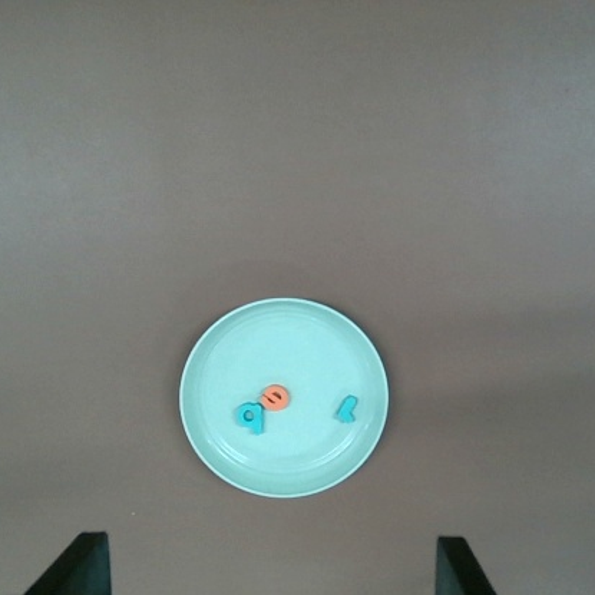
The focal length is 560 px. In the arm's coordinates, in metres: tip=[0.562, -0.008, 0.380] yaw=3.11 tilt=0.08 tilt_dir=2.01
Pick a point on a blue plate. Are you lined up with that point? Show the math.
Blue plate: at (297, 450)
Going straight down, the gripper lands at: (286, 336)
Error right in the image ≈ 0.009 m
Error up in the image ≈ -0.118 m
Image right, in the arm's axes = (cos(yaw), sin(yaw)) = (cos(3.11), sin(3.11)) = (-1.000, 0.032)
Image up, in the arm's axes = (-sin(yaw), cos(yaw)) = (-0.032, -1.000)
Move = error right × image right + error up × image up = 0.009 × (-1.000, 0.032) + (-0.118) × (-0.032, -1.000) = (-0.005, 0.118) m
New position = tip + move = (0.562, -0.008) + (-0.005, 0.118) = (0.557, 0.110) m
Length of the move = √((-0.005)² + 0.118²) = 0.118 m
Lined up (within 0.02 m)? 0.118 ≥ 0.02, so no
